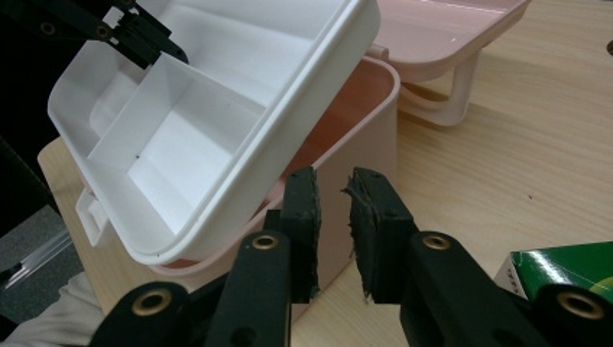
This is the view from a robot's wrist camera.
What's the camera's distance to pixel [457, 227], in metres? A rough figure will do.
Estimated at 0.24 m.

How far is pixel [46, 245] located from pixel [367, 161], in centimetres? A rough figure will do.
The distance is about 149 cm.

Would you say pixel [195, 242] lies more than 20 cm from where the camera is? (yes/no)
No

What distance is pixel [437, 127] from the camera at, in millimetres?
I'd say 305 mm.

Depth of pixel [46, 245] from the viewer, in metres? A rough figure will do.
The depth is 1.21 m.

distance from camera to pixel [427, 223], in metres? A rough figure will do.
It's roughly 0.25 m from the lens.

